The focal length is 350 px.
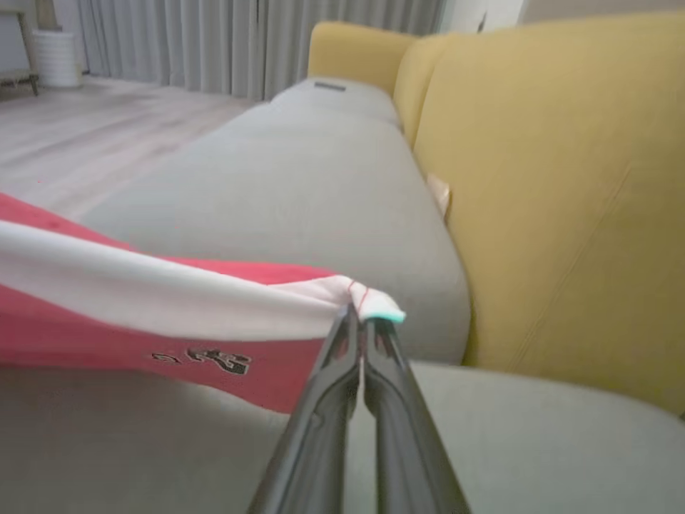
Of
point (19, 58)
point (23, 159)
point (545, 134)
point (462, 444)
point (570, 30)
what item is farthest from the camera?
point (19, 58)

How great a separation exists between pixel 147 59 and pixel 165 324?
12.940 ft

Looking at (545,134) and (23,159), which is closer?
(545,134)

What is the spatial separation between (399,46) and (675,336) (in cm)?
242.1

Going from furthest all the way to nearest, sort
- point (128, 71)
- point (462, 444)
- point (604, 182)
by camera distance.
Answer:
point (128, 71) → point (604, 182) → point (462, 444)

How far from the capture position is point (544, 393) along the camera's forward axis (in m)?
0.288

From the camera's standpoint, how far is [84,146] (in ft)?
5.597

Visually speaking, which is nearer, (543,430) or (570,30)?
(543,430)

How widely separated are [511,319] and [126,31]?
3944mm

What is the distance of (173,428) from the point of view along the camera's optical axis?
0.202 m

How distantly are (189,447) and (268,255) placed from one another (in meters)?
0.278

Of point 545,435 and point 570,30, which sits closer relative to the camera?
point 545,435

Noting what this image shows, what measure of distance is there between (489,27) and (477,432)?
197.0 cm

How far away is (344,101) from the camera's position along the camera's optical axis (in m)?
1.494

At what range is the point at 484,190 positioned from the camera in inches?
22.47

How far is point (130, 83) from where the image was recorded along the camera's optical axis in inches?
127.25

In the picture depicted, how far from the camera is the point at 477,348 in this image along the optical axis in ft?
1.596

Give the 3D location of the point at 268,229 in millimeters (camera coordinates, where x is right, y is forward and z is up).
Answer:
(-99, 482, 36)

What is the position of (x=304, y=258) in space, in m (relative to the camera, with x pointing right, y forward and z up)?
(-0.048, 0.451, -0.002)

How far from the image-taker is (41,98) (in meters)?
2.376

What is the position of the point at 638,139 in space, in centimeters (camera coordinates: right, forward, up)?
(26.1, 30.1, 10.5)

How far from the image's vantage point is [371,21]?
307.0cm

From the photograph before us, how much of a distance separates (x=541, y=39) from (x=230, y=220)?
53.7 centimetres
